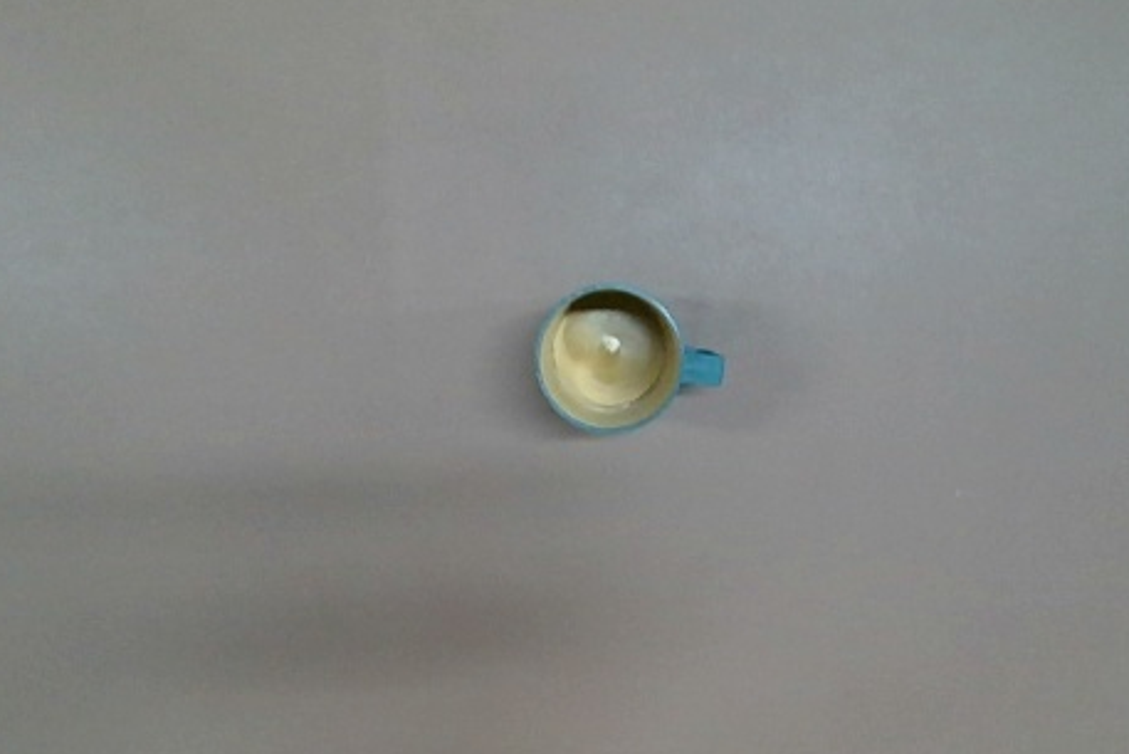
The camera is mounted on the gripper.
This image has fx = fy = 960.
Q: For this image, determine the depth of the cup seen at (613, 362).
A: 0.623 m
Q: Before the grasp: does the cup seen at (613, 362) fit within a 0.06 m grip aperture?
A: Nope
